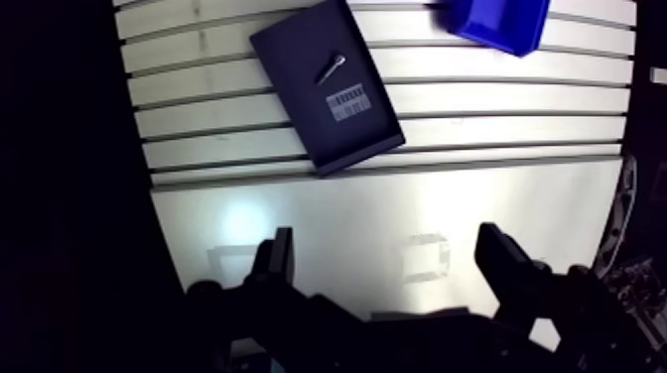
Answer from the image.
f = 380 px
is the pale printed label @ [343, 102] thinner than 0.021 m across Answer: No
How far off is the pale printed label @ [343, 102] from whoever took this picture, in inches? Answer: Approximately 19.3 in
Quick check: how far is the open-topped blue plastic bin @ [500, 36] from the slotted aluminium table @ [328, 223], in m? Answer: Approximately 0.367 m
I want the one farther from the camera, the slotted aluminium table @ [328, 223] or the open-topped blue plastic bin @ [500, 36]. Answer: The slotted aluminium table
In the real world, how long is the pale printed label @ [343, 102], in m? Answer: Approximately 0.052 m
